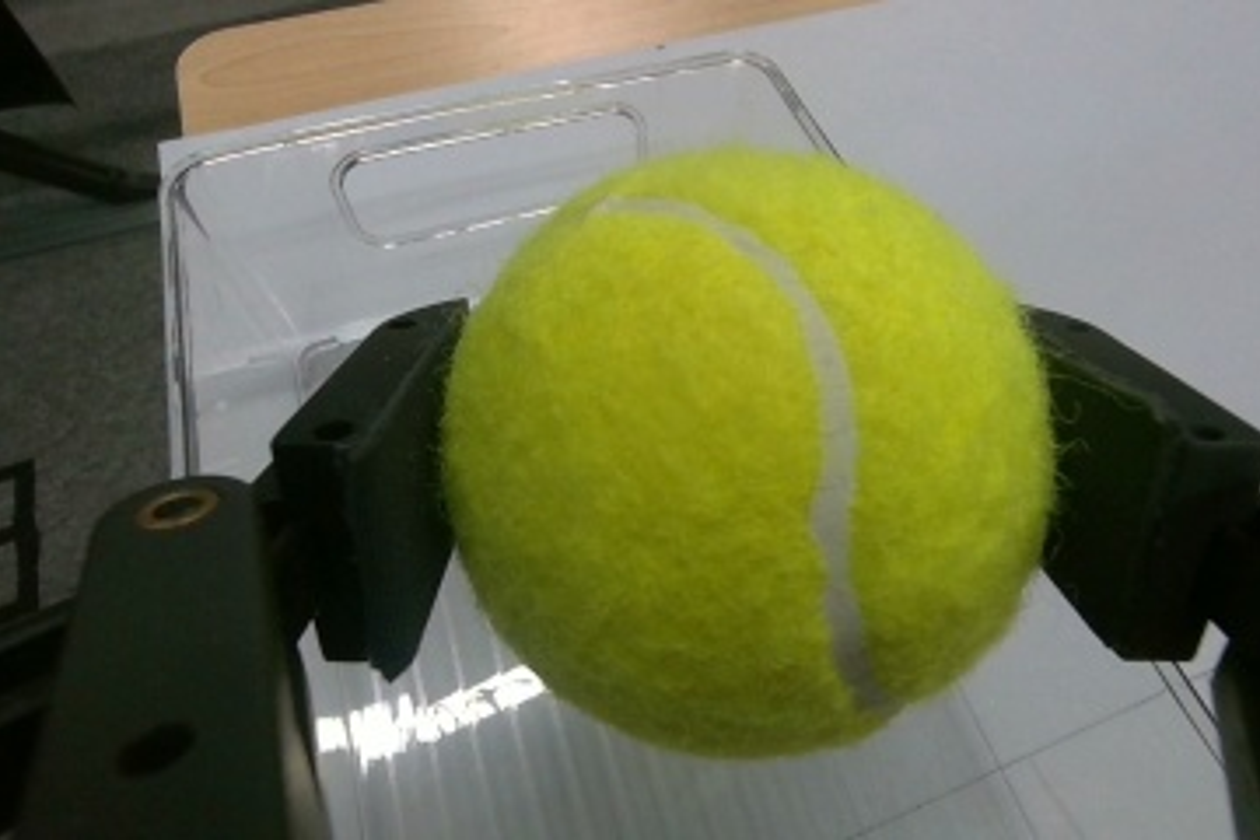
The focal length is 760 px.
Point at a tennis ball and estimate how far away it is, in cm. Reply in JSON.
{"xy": [747, 460], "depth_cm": 7.0}
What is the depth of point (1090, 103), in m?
0.322
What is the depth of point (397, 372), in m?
0.088
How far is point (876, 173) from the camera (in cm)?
29.5
